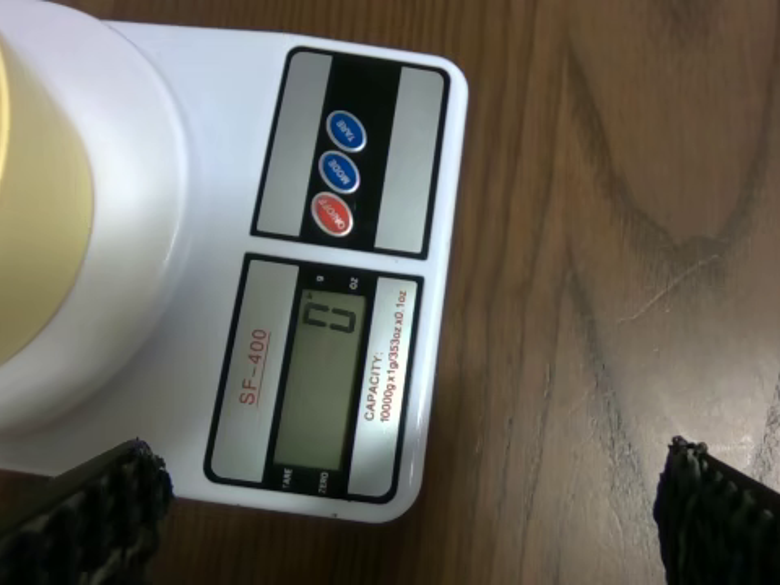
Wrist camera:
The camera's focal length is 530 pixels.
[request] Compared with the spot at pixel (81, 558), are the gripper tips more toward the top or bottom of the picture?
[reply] top
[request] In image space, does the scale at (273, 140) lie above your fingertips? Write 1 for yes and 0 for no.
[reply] 1
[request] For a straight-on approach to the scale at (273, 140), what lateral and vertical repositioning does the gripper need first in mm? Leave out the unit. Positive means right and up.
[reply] [-46, 41]
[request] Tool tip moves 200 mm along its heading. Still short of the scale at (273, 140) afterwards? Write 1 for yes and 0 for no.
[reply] 0
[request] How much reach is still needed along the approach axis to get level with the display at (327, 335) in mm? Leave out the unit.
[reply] 68
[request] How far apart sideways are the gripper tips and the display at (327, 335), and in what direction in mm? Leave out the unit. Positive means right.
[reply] -26
